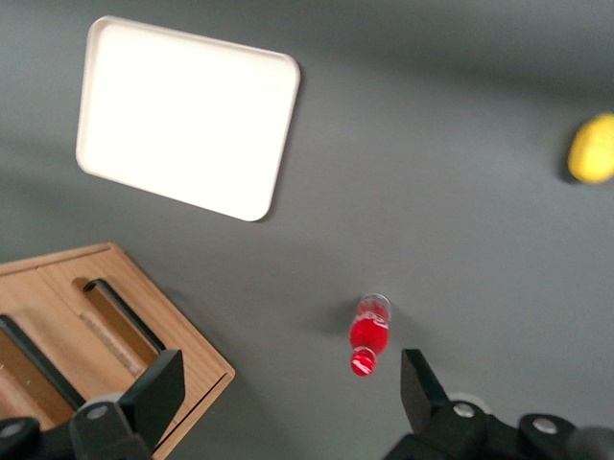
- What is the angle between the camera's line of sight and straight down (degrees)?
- 16°
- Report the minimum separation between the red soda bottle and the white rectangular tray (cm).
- 20.9 cm
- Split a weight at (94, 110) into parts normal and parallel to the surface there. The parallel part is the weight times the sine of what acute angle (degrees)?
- 1°
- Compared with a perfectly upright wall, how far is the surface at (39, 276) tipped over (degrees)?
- 1°
